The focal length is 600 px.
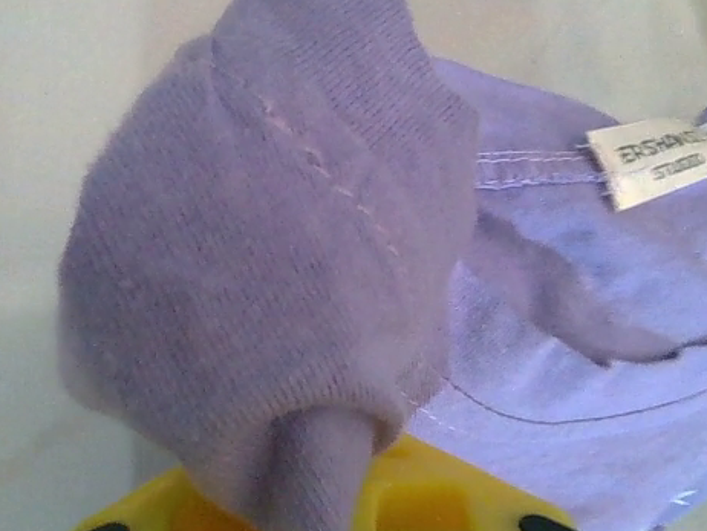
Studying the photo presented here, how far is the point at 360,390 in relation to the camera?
6.3cm

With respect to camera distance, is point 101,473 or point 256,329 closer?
point 256,329

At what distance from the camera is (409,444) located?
8.5 centimetres

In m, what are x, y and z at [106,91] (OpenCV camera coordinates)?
(-0.091, -0.064, 0.213)

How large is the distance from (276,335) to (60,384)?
153mm

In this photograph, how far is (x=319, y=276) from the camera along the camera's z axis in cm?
6.4

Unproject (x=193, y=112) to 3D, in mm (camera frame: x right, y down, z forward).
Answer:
(-18, -17, 65)

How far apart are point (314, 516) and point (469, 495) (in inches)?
0.87

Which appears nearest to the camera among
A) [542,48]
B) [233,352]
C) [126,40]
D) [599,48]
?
[233,352]

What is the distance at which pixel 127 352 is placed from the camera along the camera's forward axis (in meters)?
0.060

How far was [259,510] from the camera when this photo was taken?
0.204 feet

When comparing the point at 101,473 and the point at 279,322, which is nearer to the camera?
the point at 279,322

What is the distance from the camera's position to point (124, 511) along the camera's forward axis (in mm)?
67

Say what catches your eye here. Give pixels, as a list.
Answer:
- neck label [664, 161]

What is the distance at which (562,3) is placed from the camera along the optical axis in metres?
0.442

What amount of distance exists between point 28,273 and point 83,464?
0.063 m

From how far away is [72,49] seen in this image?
0.209 m
